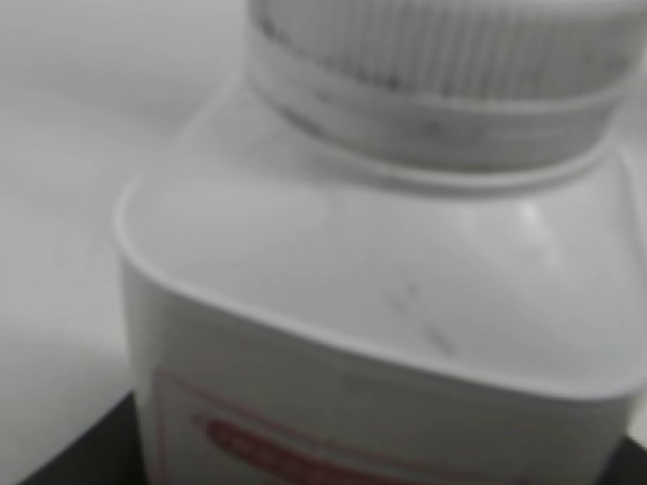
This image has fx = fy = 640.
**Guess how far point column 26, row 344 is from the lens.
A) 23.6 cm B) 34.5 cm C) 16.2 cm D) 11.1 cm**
C) 16.2 cm

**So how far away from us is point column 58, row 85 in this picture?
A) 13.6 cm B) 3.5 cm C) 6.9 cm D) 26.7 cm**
D) 26.7 cm

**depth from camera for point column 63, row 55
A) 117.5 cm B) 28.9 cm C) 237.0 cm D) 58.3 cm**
B) 28.9 cm

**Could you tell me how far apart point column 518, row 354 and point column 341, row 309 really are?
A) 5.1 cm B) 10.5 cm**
A) 5.1 cm

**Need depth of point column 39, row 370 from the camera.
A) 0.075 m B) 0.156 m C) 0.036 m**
B) 0.156 m

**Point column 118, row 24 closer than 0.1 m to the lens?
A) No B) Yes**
A) No

